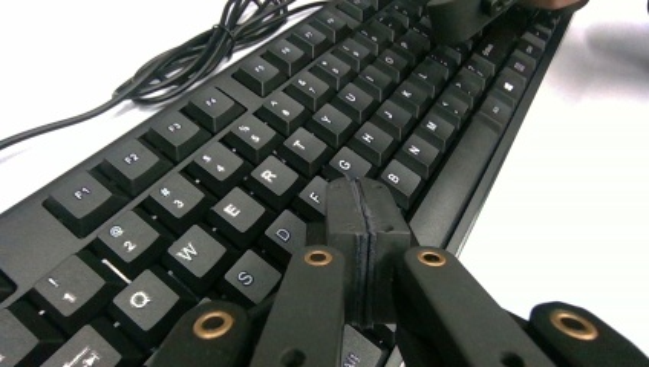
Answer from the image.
i need the depth for the surface at (377, 211)
Roughly 3.2 inches

Is the surface at (363, 83) at less than 10 inches from the camera?
Yep

Which of the two, the surface at (588, 259) or the surface at (417, 34), is further from the camera?
The surface at (417, 34)

Tell me how far it is between the surface at (363, 83) and the surface at (417, 34).
Roughly 2.3 inches

How far is the surface at (13, 211) from me, looking through this camera?
Roughly 4.1 inches

